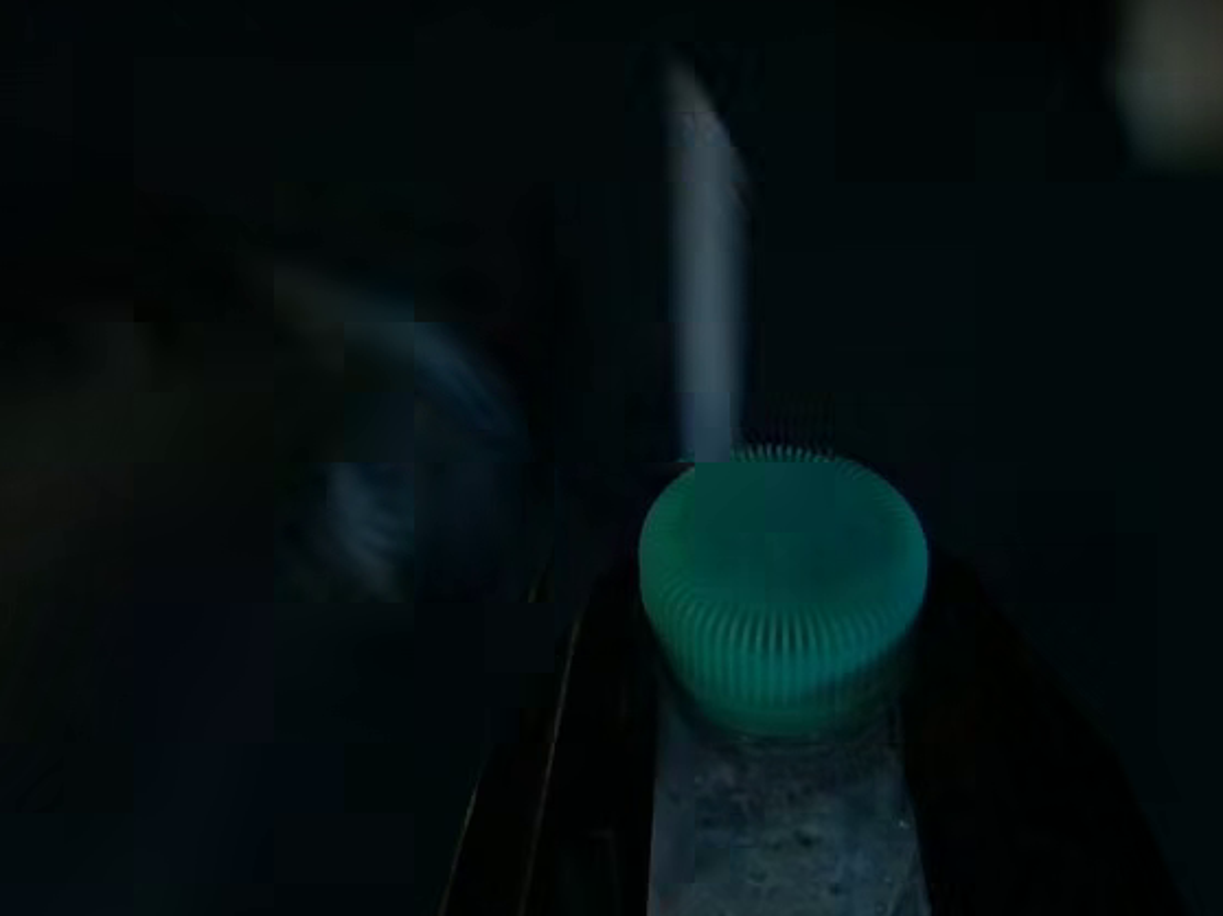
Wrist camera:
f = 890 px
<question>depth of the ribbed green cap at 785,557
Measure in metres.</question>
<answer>0.077 metres</answer>
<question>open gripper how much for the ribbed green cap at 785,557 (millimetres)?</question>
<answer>24 millimetres</answer>
